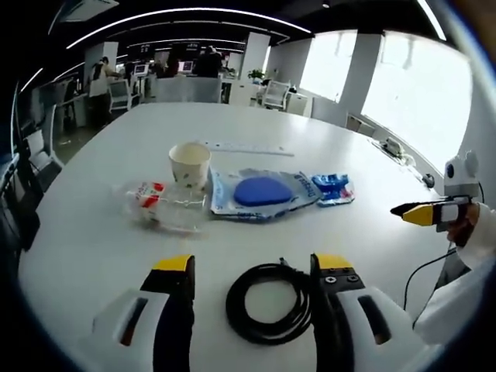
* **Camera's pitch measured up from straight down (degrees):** 51
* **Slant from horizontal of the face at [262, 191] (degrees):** 1
